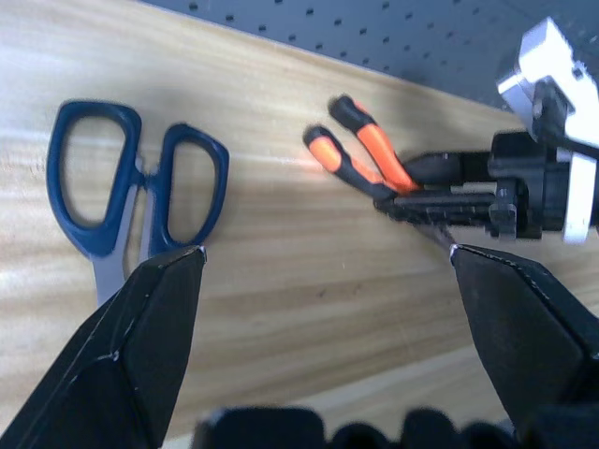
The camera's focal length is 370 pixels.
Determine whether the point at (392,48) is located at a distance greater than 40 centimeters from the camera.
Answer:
No.
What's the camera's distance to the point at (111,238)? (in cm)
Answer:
16.1 centimeters.
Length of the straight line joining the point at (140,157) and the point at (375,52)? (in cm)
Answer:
20.6 centimeters.
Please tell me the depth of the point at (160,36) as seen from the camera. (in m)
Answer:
0.211 meters.
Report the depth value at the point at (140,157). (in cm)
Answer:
18.1 centimeters.
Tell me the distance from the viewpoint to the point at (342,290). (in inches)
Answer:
9.0 inches.
